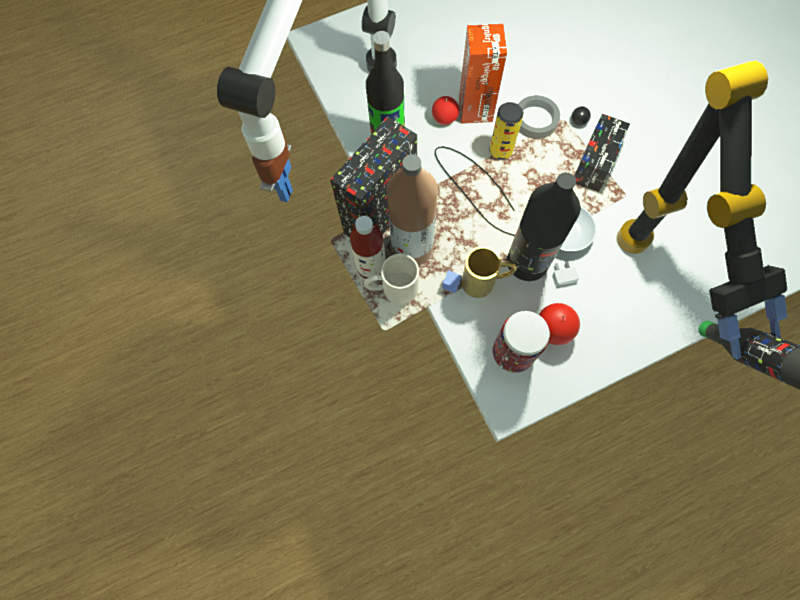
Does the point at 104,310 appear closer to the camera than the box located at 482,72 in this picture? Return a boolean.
False
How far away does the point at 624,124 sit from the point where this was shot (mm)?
1185 mm.
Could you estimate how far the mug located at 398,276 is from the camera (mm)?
1154 mm.
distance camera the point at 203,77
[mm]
2465 mm.
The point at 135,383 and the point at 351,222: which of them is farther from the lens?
The point at 135,383.
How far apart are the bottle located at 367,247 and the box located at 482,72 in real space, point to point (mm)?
441 mm.
